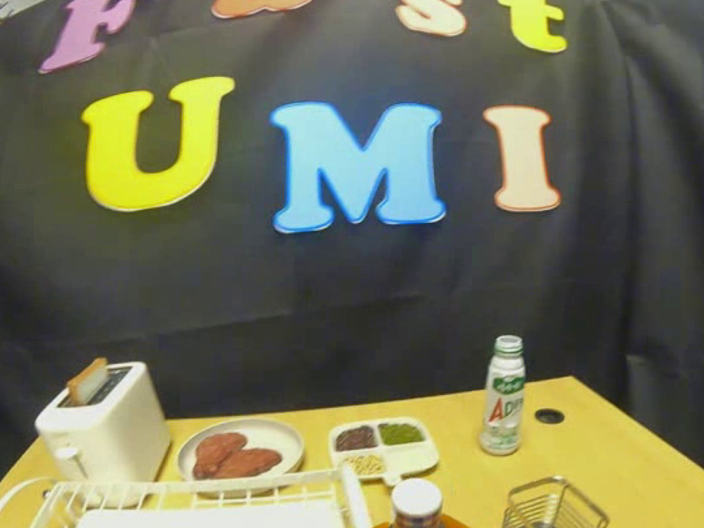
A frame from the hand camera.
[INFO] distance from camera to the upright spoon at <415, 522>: 9.2 cm.
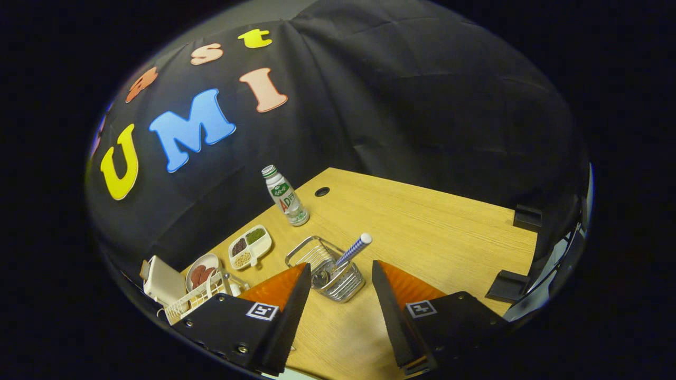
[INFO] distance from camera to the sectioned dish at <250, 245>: 41.5 cm.
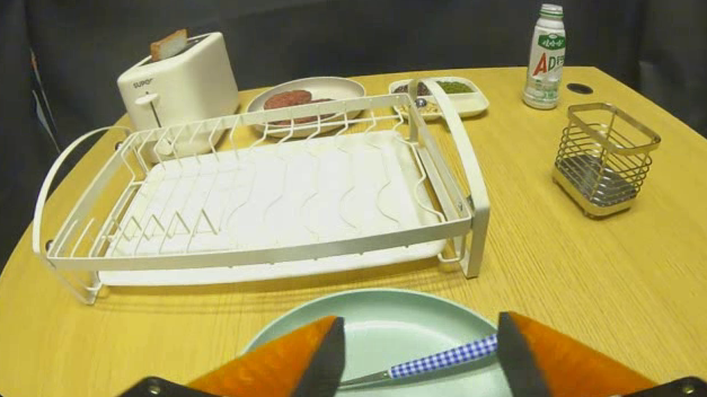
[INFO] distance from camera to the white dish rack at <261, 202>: 39.5 cm.
